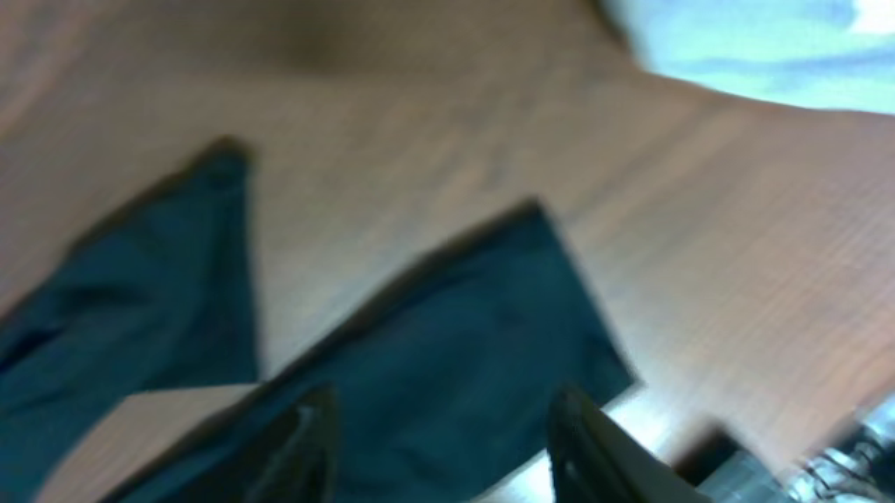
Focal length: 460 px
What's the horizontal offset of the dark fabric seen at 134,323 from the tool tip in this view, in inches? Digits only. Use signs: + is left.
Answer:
6
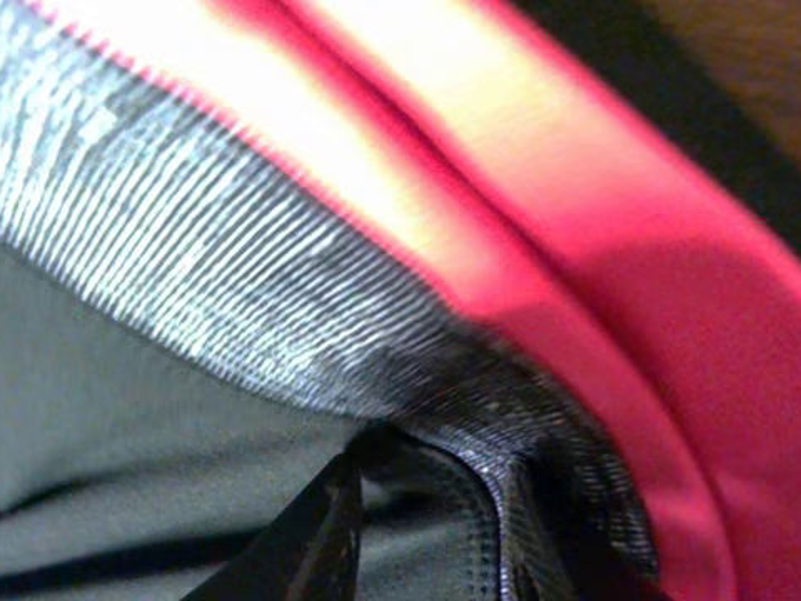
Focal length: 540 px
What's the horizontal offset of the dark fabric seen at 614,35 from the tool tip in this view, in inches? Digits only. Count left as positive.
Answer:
-1
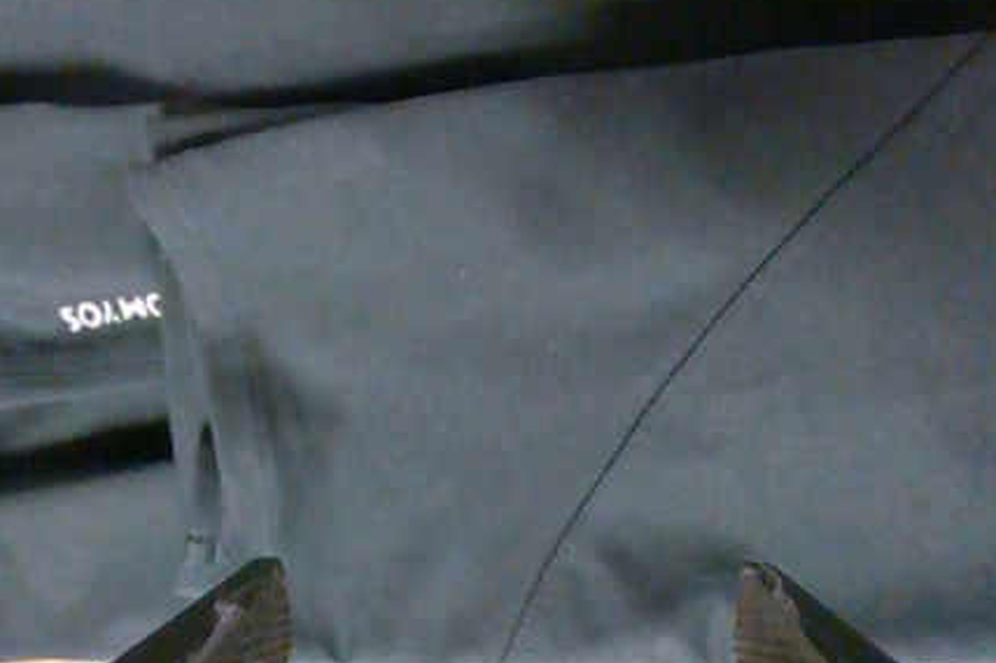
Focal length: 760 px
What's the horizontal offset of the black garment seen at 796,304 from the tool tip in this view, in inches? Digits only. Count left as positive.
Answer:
-3
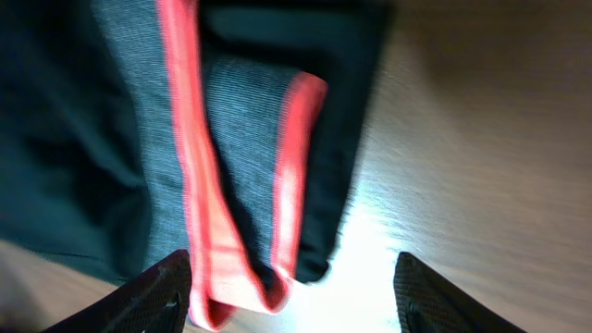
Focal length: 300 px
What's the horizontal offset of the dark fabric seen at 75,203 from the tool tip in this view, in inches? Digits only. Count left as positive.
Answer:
5
